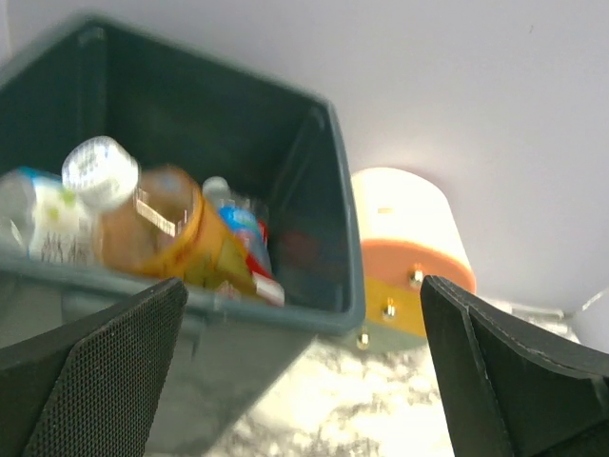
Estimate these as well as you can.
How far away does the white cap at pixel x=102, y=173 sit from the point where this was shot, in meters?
0.198 m

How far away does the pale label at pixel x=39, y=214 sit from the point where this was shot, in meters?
0.227 m

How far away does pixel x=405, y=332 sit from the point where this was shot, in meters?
0.614 m

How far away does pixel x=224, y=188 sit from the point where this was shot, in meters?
0.487 m

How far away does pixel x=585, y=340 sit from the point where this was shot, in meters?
0.963 m

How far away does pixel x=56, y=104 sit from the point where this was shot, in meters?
0.367 m

